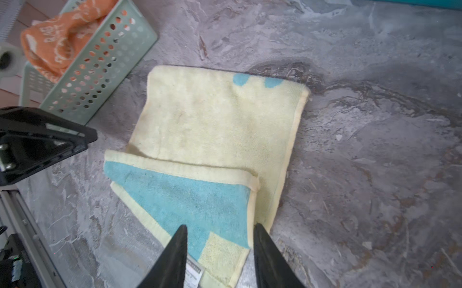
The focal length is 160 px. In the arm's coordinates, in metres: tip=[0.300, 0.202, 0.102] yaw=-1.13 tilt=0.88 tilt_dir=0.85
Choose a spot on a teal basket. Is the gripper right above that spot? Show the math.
Teal basket: at (124, 37)
Spot straight below the gripper: (249, 219)
Error right in the picture ≈ -0.204 m
Error up in the picture ≈ 0.280 m
Picture right, in the arm's axes = (cos(yaw), sin(yaw)) = (cos(-1.13), sin(-1.13)) = (0.427, -0.904)
Picture up, in the arm's axes = (-sin(yaw), cos(yaw)) = (0.904, 0.427)
Move = error right · picture right + error up · picture up = -0.204 · (0.427, -0.904) + 0.280 · (0.904, 0.427) = (0.166, 0.304) m
New position = tip + move = (0.300, 0.202) + (0.166, 0.304) = (0.466, 0.506) m
Length of the move = √(0.166² + 0.304²) = 0.346 m
Lined up (within 0.02 m)? 0.346 ≥ 0.02, so no
